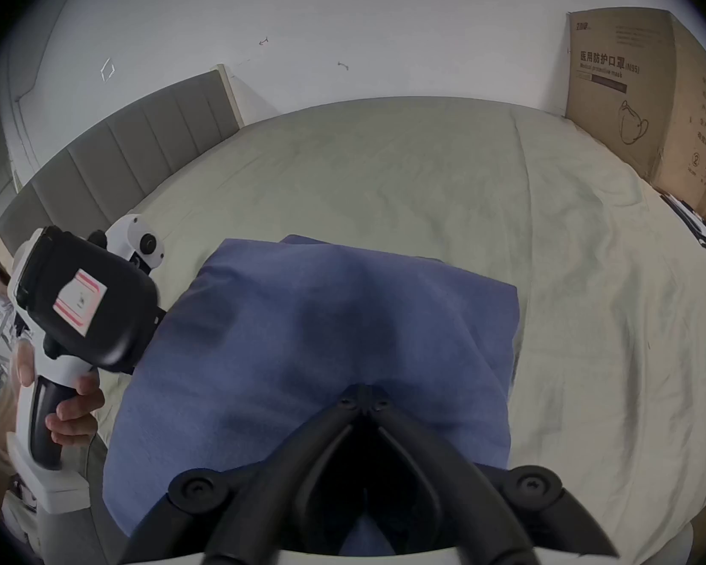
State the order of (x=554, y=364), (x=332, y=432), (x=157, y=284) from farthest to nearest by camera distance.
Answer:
(x=157, y=284) → (x=554, y=364) → (x=332, y=432)

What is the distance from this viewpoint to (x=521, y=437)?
8.8 cm

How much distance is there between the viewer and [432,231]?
7.85 inches

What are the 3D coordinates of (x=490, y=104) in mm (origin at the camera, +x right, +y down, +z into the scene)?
(473, -627, 605)

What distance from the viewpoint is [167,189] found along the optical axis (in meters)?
0.546

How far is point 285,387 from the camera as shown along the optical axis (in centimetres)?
12.0

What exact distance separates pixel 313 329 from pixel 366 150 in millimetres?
326

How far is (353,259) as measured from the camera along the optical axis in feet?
0.484

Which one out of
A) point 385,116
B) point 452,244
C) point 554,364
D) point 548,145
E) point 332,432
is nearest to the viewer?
point 332,432

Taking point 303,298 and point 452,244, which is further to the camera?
point 452,244

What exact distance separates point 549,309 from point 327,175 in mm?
296

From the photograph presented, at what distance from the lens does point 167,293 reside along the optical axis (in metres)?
0.218

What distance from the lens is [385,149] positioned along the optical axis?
0.344m

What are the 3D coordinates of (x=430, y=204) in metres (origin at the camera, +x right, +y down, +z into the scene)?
(0.077, -0.078, 0.226)

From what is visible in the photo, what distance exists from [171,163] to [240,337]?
0.982 metres

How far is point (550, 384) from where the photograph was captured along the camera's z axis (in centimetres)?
10.2

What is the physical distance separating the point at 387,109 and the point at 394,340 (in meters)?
0.708

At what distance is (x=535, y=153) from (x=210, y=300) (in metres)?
0.489

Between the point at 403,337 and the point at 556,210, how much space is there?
23.2 cm

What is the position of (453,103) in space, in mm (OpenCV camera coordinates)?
(314, -574, 595)

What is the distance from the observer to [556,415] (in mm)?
90

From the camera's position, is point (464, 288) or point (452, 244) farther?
point (452, 244)

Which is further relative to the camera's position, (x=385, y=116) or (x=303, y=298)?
(x=385, y=116)
